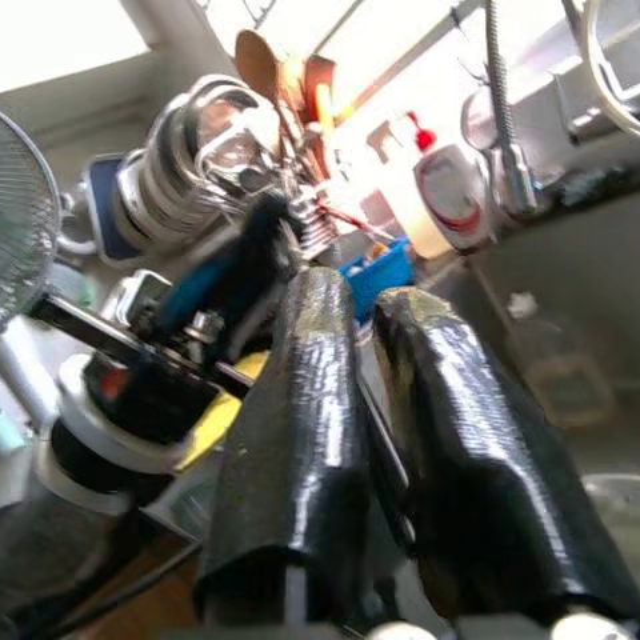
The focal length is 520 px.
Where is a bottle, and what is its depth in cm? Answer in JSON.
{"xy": [566, 380], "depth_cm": 60.4}
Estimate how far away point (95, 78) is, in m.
0.96
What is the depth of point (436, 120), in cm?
67.6
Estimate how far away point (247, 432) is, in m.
0.06
